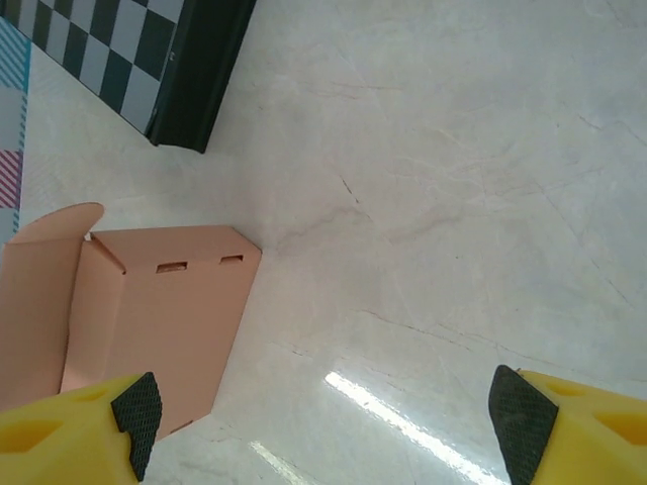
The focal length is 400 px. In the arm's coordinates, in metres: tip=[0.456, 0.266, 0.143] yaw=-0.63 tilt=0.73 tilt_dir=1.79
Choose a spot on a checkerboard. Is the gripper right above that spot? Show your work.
Checkerboard: pixel (111, 42)
Going straight down, the gripper lands at: (467, 310)
Offset right in the picture: about -0.259 m
Offset up in the picture: about 0.194 m
Picture right, in the arm's axes = (cos(yaw), sin(yaw)) = (cos(-0.63), sin(-0.63)) = (0.808, -0.589)
Picture up, in the arm's axes = (-sin(yaw), cos(yaw)) = (0.589, 0.808)
Move = offset right * picture right + offset up * picture up = -0.259 * (0.808, -0.589) + 0.194 * (0.589, 0.808) = (-0.095, 0.309) m
New position = tip + move = (0.456, 0.266) + (-0.095, 0.309) = (0.361, 0.575) m
Distance to move = sqrt((-0.095)^2 + 0.309^2) = 0.323 m
Lined up (within 0.02 m)? 0.323 >= 0.02, so no
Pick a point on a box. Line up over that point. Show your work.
Box: pixel (143, 300)
Going straight down, the gripper lands at: (467, 310)
Offset right in the picture: about -0.148 m
Offset up in the picture: about 0.005 m
Picture right, in the arm's axes = (cos(yaw), sin(yaw)) = (cos(-0.63), sin(-0.63)) = (0.808, -0.589)
Picture up, in the arm's axes = (-sin(yaw), cos(yaw)) = (0.589, 0.808)
Move = offset right * picture right + offset up * picture up = -0.148 * (0.808, -0.589) + 0.005 * (0.589, 0.808) = (-0.117, 0.091) m
New position = tip + move = (0.456, 0.266) + (-0.117, 0.091) = (0.339, 0.357) m
Distance to move = sqrt((-0.117)^2 + 0.091^2) = 0.148 m
Lined up before moving (within 0.02 m)? 0.148 >= 0.02, so no
